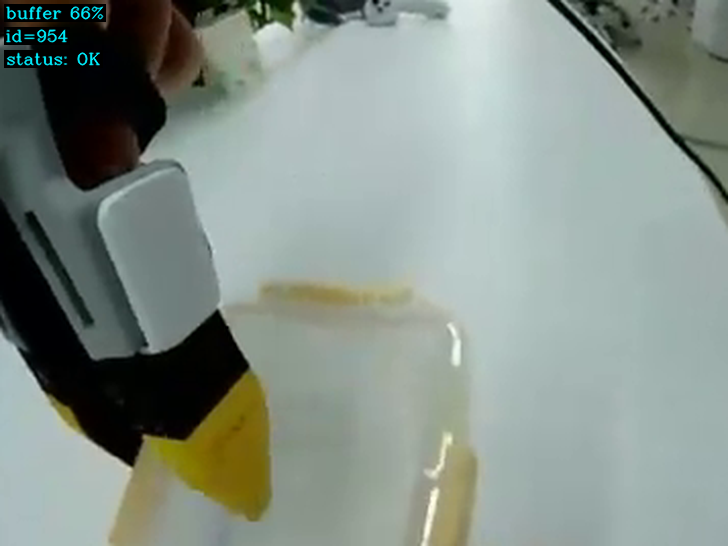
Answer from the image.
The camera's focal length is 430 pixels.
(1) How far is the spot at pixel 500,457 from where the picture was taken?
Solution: 17.9 centimetres
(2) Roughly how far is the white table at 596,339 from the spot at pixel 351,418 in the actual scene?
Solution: 13.8 centimetres
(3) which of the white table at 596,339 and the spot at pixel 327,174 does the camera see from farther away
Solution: the spot at pixel 327,174
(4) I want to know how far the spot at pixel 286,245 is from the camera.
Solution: 30.2 centimetres
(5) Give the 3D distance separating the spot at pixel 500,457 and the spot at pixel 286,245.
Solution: 19.9 centimetres
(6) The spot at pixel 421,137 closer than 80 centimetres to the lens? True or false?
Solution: true
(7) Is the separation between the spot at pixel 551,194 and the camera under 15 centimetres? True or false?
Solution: false
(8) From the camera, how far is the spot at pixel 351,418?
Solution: 20.7 centimetres
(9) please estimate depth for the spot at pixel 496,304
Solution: 23.5 centimetres
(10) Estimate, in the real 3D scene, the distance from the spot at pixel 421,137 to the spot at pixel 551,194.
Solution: 12.6 centimetres
